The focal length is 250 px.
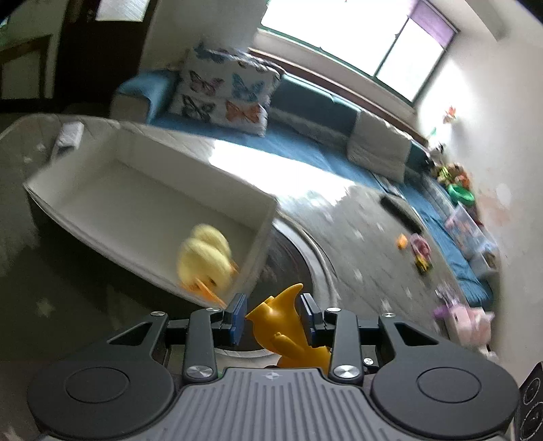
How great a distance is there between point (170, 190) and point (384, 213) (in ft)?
1.707

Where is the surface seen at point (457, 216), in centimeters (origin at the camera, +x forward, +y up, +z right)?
(163.2, 17.3, 147.8)

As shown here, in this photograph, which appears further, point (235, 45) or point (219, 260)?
point (235, 45)

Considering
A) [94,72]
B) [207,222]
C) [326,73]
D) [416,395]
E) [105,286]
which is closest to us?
[416,395]

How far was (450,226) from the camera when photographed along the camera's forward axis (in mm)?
1686

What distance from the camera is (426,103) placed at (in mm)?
2244

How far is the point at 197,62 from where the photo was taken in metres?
1.198

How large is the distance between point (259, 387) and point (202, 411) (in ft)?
0.050

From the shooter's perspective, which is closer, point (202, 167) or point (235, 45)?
point (202, 167)

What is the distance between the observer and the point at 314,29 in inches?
73.10

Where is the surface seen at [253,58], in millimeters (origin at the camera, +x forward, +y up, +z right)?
(1350, 1181, -133)

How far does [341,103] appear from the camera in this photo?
1697 mm

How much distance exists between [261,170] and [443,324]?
499 millimetres

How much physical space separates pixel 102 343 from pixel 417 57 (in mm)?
3375

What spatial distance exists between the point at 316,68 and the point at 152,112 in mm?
1762

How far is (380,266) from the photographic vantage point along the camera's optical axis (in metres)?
0.453

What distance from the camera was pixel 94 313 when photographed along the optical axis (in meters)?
0.203

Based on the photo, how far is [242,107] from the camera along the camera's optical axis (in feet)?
4.504

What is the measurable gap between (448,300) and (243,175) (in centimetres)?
51.8

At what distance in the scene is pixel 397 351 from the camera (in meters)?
0.064

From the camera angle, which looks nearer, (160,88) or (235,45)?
(160,88)

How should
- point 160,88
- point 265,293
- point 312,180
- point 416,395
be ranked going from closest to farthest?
point 416,395, point 265,293, point 312,180, point 160,88

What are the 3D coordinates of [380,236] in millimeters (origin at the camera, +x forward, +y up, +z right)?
(529, 4, 239)
